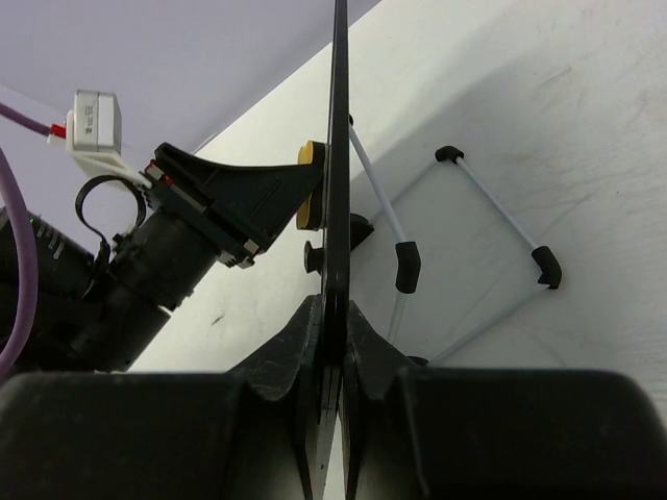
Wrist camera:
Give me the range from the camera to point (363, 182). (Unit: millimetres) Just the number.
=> 415
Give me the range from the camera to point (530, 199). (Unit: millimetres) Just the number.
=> 272
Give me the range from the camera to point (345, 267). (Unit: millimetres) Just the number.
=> 115
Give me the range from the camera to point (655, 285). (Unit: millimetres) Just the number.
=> 203
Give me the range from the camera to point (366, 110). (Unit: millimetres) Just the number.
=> 468
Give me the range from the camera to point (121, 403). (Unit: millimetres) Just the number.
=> 32
